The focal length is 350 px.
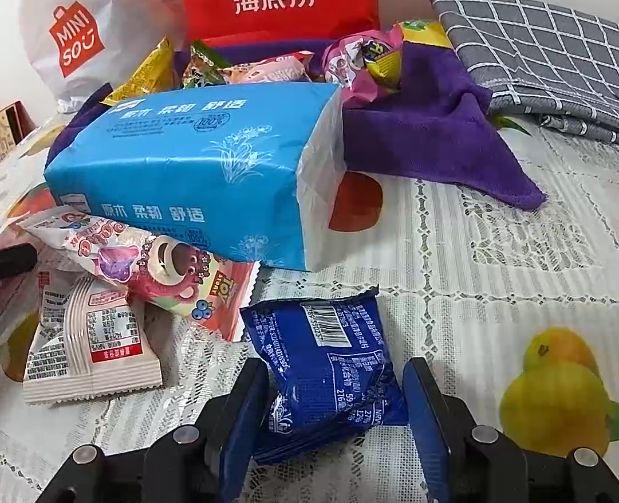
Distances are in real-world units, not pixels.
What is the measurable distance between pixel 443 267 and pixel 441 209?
0.041 metres

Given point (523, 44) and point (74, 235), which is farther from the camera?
point (523, 44)

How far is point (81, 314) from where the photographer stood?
123mm

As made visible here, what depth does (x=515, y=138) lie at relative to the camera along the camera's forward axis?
0.232m

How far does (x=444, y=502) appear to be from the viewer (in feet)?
0.183

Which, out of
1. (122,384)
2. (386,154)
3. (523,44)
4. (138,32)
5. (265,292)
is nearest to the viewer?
(122,384)

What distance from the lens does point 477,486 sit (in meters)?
0.055

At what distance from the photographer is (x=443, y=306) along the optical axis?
13.8cm

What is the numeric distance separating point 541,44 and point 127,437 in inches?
19.39

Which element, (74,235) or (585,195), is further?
(585,195)

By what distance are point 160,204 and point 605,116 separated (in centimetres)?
35.6

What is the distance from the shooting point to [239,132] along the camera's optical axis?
0.134m

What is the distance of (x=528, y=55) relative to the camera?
0.280 metres

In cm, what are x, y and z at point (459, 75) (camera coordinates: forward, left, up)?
(24.7, -12.0, 14.8)

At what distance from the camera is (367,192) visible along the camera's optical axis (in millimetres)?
193

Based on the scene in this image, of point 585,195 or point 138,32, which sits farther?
point 138,32

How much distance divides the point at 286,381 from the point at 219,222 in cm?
7.6

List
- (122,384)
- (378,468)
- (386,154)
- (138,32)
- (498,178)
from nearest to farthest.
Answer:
(378,468) < (122,384) < (498,178) < (386,154) < (138,32)

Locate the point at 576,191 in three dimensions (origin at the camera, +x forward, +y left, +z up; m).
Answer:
(0.186, -0.178, 0.045)

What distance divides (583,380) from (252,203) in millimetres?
153

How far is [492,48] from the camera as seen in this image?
273 millimetres

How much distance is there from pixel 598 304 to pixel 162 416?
199 mm

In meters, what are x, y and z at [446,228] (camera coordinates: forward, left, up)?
(0.170, -0.069, 0.013)
